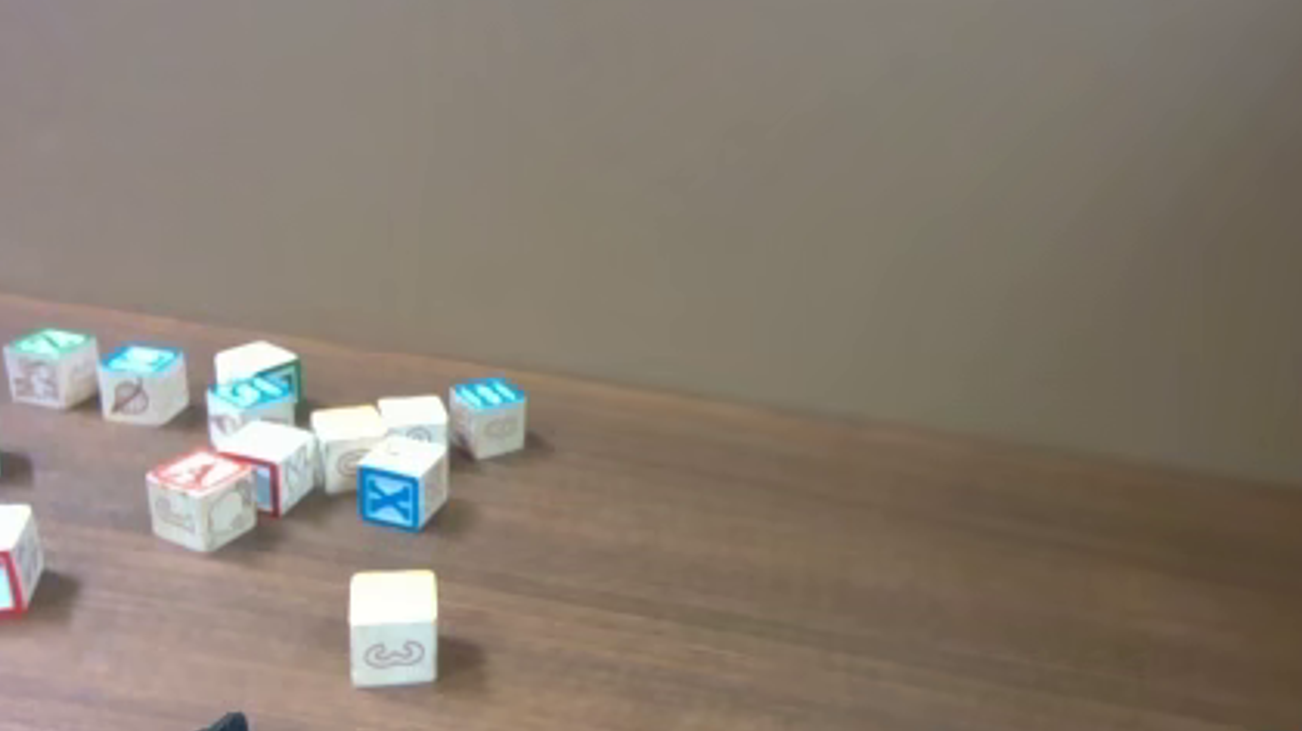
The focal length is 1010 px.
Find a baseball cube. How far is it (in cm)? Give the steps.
Pixel: (54, 354)
Edge pixels: (51, 329), (51, 407)
Apparent size = 407 − 329 = 78 px
Actual size ≈ 4.1 cm
Depth = focal length × actual size ÷ apparent size = 1010 × 4.1 ÷ 78 = 53.1 cm
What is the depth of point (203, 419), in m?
0.525
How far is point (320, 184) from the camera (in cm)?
60.5
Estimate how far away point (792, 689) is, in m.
0.398
